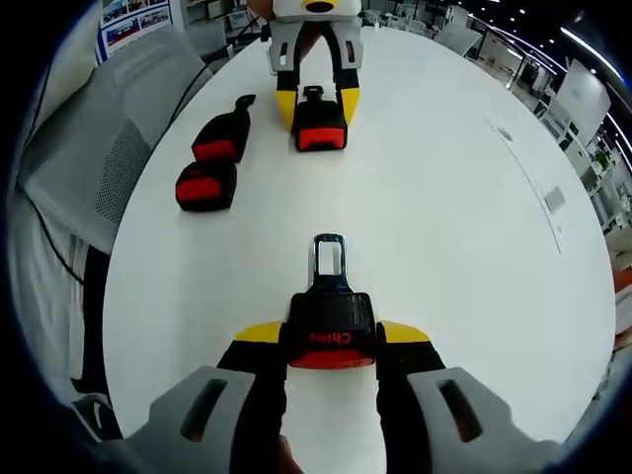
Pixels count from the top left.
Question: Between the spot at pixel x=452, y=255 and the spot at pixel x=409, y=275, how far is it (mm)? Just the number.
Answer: 50

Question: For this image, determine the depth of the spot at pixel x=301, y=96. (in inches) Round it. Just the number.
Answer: 10

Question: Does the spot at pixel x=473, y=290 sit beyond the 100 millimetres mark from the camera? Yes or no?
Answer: yes

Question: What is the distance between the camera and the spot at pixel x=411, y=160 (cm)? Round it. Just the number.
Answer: 21

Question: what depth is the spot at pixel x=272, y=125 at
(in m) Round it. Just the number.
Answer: 0.23

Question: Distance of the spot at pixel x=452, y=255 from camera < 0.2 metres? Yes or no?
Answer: yes

